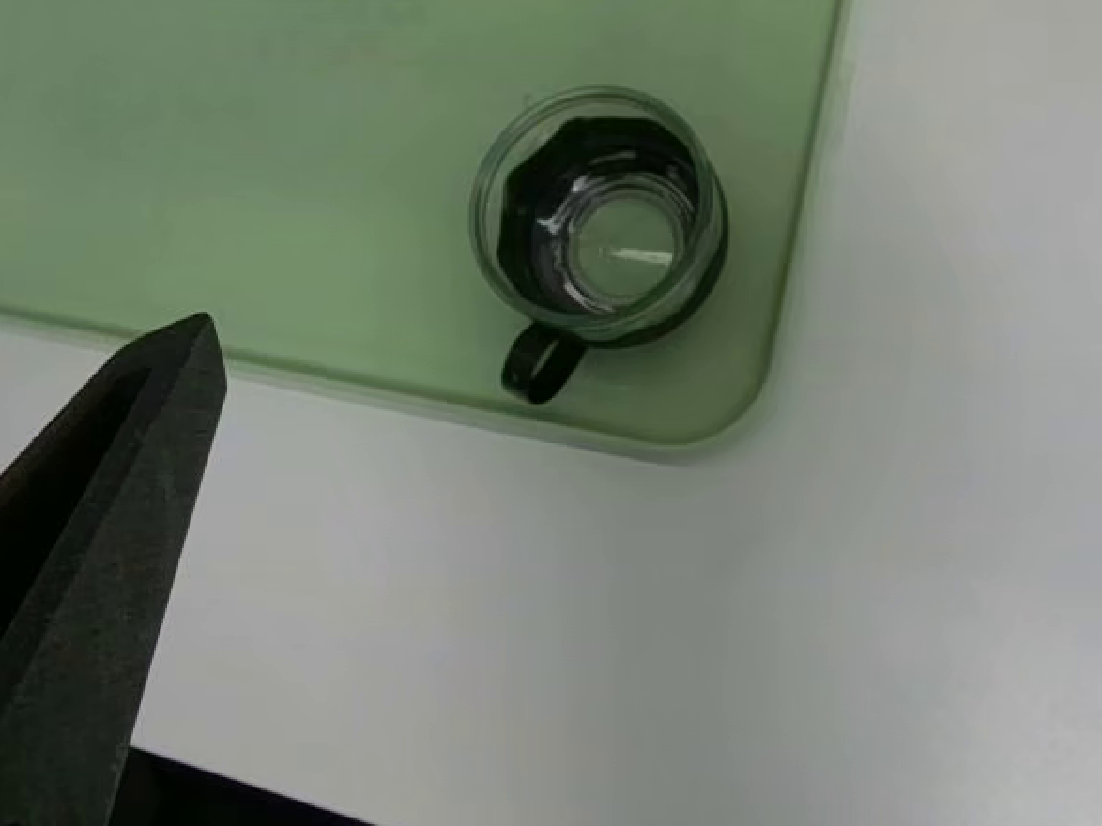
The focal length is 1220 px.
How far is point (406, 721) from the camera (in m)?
0.416
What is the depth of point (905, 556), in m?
0.378
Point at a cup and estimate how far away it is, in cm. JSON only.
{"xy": [596, 213], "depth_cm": 41.7}
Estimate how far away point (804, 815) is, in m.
0.375
